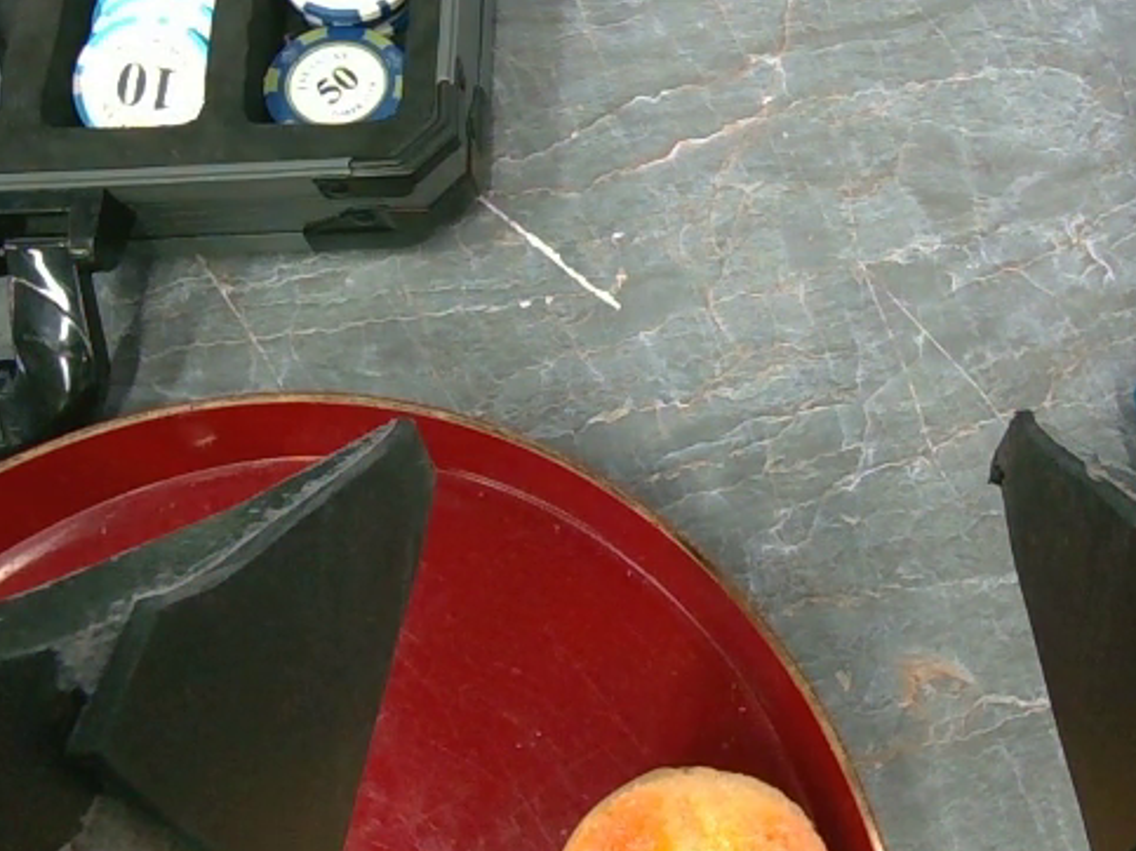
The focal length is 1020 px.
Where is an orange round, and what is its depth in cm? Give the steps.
Location: (697, 831)
Opposite edges: (577, 828), (814, 828)
Apparent size = 814 − 577 = 237 px
Physical size ≈ 5.2 cm
Distance = focal length × physical size / apparent size = 1020 × 5.2 / 237 = 22.4 cm
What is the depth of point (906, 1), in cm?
34.9
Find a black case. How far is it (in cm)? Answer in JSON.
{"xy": [19, 198], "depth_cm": 25.6}
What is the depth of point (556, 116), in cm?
32.7
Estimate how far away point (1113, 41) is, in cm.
34.6
